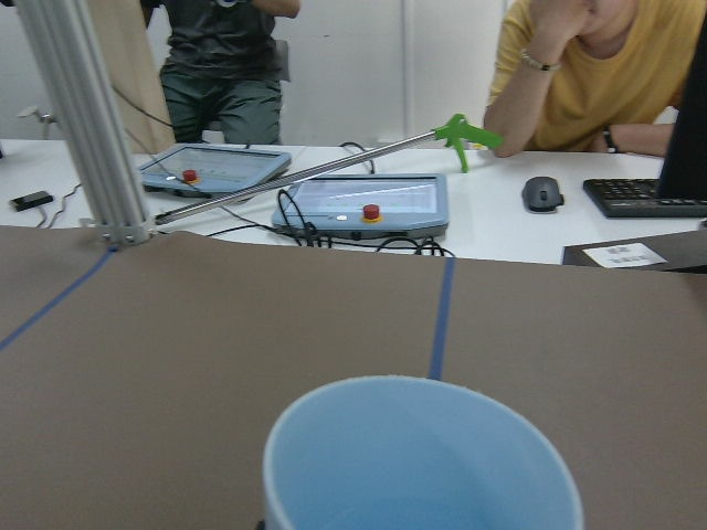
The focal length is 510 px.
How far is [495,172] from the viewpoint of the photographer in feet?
3.487

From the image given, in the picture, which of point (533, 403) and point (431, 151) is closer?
point (533, 403)

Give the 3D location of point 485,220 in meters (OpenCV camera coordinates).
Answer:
(0.227, -0.074, 0.878)

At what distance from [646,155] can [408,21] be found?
4.472ft

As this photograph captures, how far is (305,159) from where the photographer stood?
1.184 meters

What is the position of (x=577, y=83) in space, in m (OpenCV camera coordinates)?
(0.481, -0.387, 1.096)

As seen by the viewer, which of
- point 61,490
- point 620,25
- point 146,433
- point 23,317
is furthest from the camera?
point 620,25

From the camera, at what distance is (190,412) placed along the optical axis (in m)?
0.399

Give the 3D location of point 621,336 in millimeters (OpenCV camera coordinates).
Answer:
(237, 65, 450)

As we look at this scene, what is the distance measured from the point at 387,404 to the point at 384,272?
37.8 centimetres

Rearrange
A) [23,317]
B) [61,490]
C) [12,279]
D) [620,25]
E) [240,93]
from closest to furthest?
[61,490] < [23,317] < [12,279] < [620,25] < [240,93]

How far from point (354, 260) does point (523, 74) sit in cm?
66.3

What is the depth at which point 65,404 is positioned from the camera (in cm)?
41.2

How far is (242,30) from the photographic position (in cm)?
152.0

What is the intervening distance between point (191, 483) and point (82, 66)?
43.3 centimetres

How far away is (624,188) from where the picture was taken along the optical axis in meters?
0.914

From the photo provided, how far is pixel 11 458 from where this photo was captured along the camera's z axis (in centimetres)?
36.8

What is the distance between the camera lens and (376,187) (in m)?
0.954

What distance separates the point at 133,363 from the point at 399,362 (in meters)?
0.236

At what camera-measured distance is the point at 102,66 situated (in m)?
0.546

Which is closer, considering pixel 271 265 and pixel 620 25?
pixel 271 265

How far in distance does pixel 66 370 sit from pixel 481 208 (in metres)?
0.704

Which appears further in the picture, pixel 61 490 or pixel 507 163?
pixel 507 163
